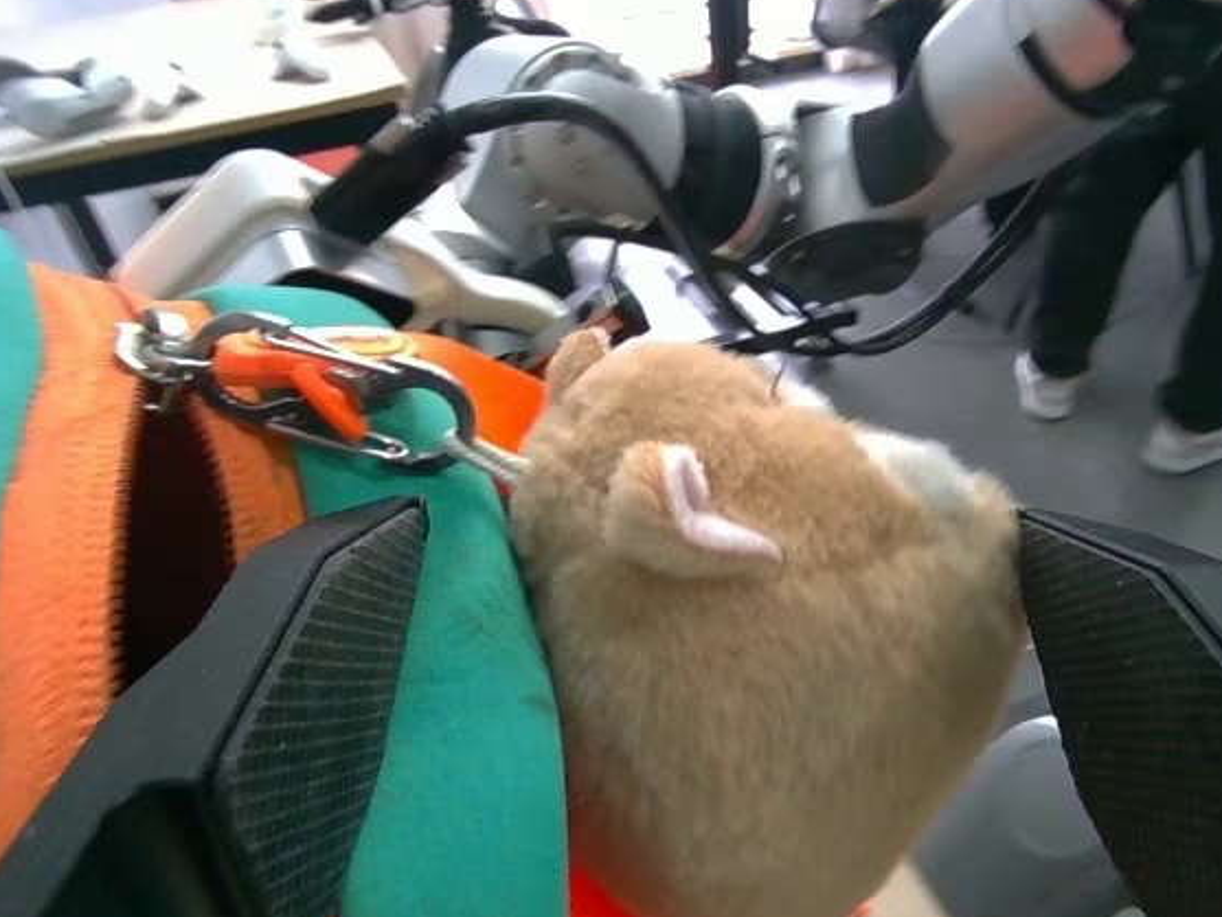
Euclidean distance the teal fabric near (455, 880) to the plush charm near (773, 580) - 5 centimetres
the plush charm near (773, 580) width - 6 centimetres
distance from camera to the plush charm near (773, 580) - 10 centimetres
